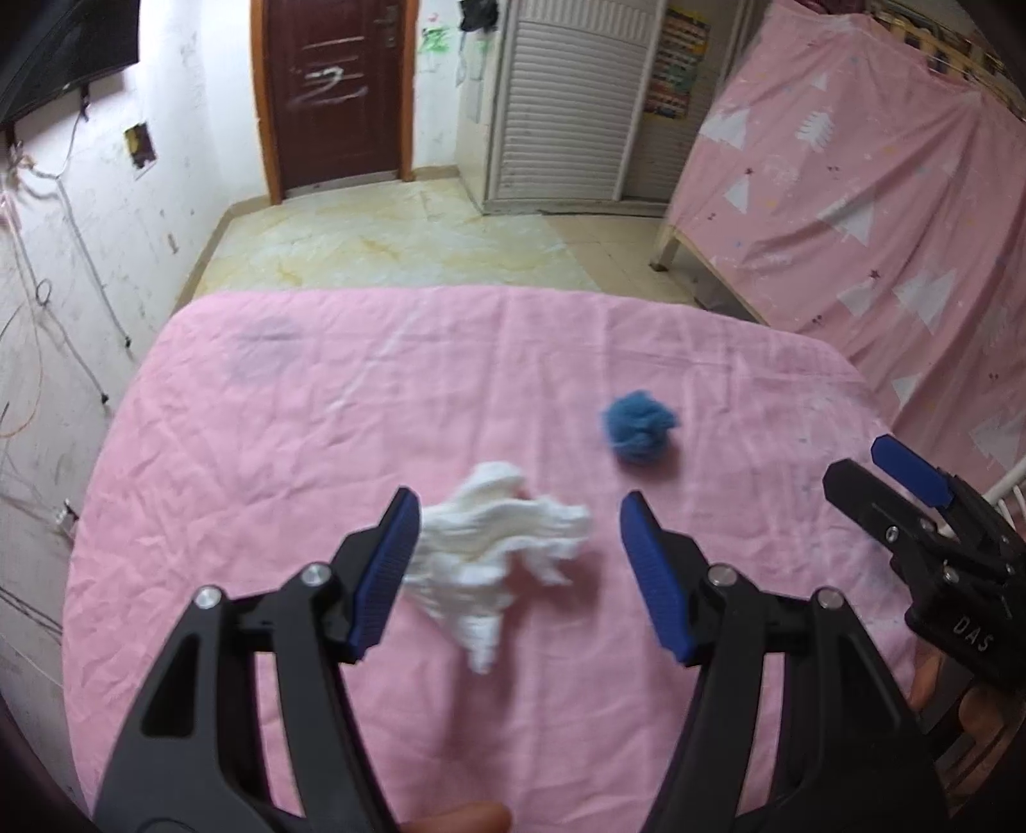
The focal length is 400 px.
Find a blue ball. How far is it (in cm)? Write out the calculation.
Position in the image: (639, 423)
Edge pixels: (617, 455), (657, 402)
Size in the image = √((657 - 617)² + (455 - 402)²) = 66 px
Actual size ≈ 3.1 cm
Depth = focal length × actual size / size in the image = 400 × 3.1 / 66 = 18.8 cm
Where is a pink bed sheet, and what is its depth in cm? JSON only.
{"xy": [269, 426], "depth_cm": 17.0}
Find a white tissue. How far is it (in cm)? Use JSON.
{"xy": [461, 562], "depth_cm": 12.9}
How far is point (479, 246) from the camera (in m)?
1.65
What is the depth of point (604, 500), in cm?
17.3
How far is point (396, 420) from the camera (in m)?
0.18
